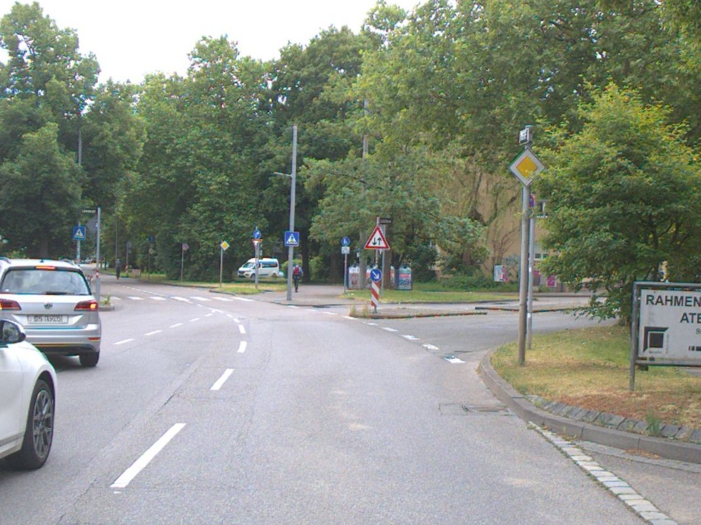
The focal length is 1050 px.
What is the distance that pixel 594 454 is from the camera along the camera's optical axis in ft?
28.5

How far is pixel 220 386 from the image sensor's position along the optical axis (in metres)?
13.8

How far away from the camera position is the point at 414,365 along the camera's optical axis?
17026mm

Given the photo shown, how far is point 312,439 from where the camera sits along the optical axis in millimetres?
9531

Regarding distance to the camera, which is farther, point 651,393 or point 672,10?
point 672,10

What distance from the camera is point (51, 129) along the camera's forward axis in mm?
47252

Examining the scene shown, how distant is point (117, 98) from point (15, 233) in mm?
9764

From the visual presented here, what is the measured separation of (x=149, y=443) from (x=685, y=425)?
4.67 m

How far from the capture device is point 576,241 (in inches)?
584

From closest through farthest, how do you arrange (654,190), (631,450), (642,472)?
(642,472)
(631,450)
(654,190)

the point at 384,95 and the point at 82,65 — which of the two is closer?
the point at 384,95

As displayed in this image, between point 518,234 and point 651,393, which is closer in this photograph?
point 651,393

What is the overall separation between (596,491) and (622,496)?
10.3 inches

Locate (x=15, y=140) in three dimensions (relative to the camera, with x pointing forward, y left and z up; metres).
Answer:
(49.18, 15.56, 5.42)

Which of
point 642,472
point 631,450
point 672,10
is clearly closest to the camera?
point 642,472

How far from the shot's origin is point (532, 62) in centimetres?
2520

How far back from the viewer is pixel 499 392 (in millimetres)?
13267

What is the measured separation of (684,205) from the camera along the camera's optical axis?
551 inches

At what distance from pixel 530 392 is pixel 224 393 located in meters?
3.82

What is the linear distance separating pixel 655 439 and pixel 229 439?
12.4 feet

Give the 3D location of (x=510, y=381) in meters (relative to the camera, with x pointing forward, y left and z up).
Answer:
(13.46, -2.06, -1.47)

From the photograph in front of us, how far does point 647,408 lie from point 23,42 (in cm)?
4666

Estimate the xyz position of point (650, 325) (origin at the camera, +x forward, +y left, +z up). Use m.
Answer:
(11.25, -3.24, -0.65)
